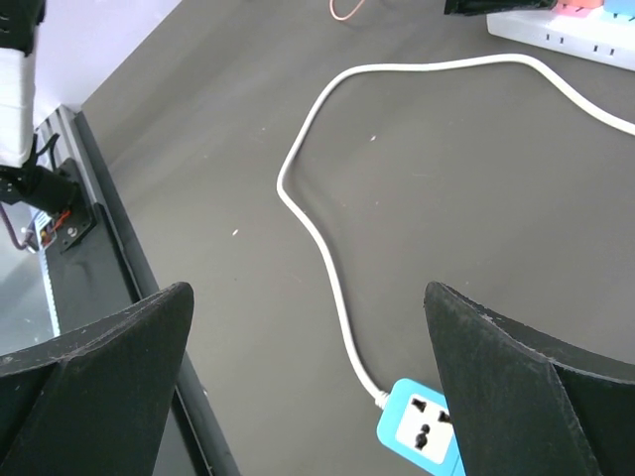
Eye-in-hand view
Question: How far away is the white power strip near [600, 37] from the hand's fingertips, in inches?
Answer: 13.4 in.

